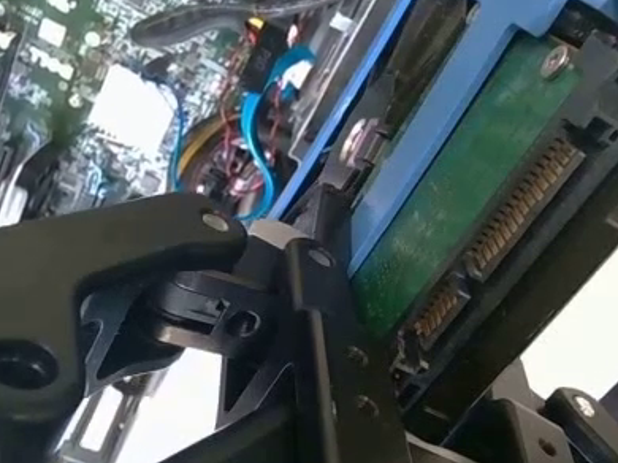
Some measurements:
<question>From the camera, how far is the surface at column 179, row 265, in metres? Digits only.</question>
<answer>0.10</answer>
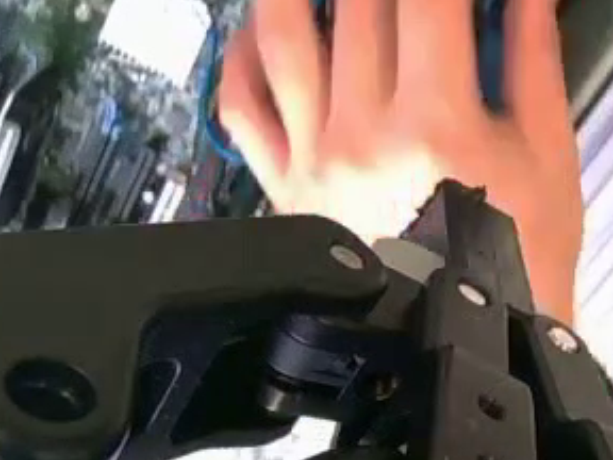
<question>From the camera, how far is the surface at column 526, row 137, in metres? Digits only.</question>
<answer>0.25</answer>
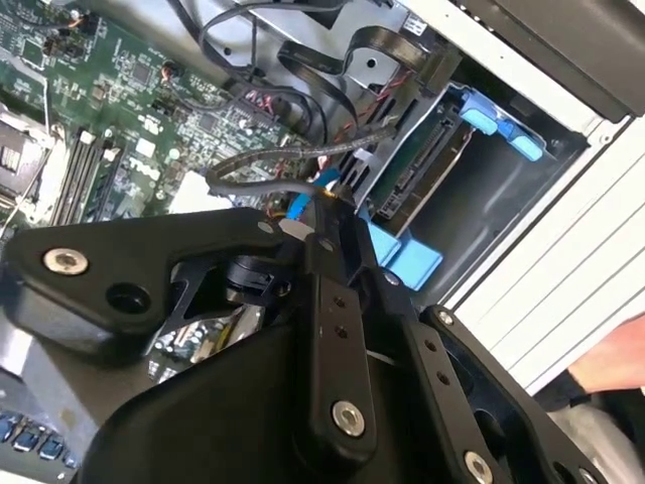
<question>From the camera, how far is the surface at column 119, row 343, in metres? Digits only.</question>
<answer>0.07</answer>
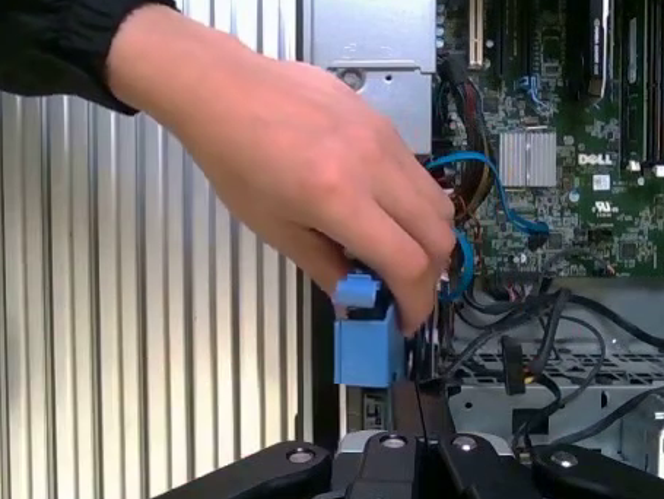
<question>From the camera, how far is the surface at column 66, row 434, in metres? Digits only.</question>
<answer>0.50</answer>
